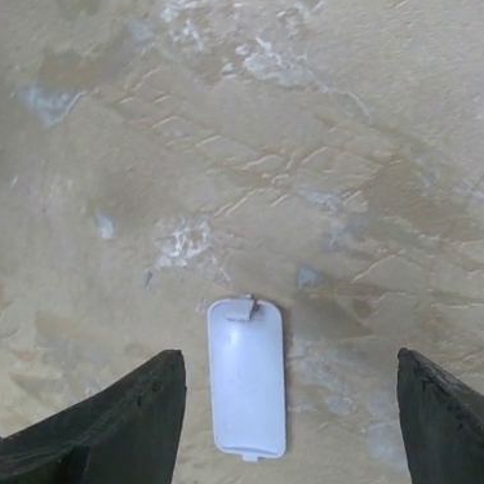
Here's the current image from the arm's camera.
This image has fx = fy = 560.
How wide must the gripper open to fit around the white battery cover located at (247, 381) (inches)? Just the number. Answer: 1.1
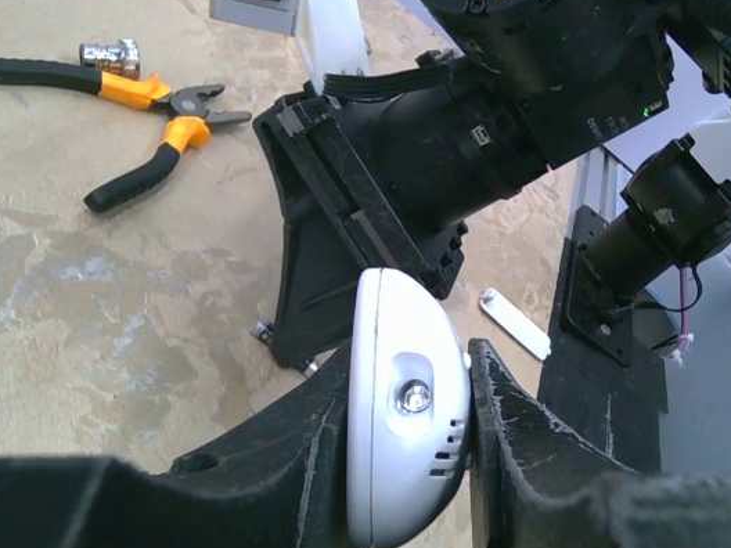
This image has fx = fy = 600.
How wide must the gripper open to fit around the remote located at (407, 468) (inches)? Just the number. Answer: 0.8
